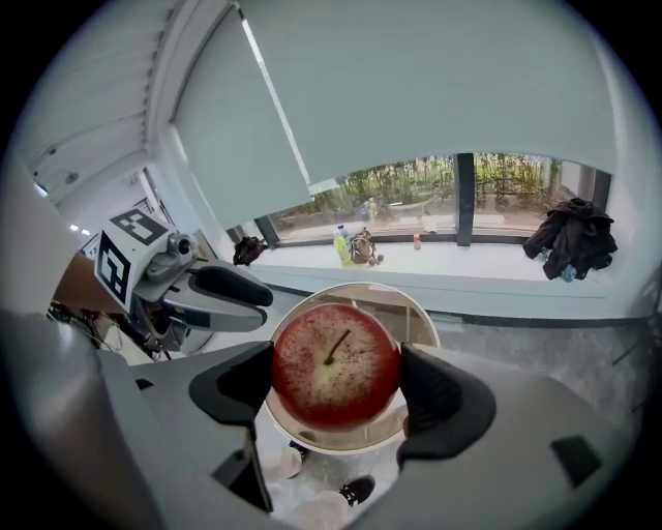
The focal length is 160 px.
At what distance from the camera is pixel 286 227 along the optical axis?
5.480 feet

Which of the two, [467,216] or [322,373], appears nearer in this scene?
[322,373]

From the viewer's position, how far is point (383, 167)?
34.26 inches

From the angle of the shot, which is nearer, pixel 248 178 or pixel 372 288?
pixel 372 288

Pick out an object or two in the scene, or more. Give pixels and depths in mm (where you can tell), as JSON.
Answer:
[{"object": "round wooden table", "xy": [417, 302]}, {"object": "red apple", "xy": [337, 364], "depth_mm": 67}]

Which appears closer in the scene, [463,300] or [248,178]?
[463,300]

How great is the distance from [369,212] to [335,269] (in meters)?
0.504

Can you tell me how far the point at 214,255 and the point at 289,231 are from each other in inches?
66.17

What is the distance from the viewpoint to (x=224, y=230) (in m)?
2.038

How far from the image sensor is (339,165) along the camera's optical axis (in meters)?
0.808

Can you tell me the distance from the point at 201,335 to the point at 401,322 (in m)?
1.842

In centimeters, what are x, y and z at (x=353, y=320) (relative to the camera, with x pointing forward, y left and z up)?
(8.5, -1.2, -3.1)

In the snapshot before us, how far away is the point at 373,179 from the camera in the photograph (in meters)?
0.953

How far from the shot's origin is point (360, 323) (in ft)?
0.273

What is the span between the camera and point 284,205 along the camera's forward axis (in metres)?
1.194

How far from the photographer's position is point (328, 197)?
1.198 metres

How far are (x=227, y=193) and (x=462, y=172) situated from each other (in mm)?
2050

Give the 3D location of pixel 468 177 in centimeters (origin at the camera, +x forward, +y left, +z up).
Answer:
(56.7, -66.7, 43.6)
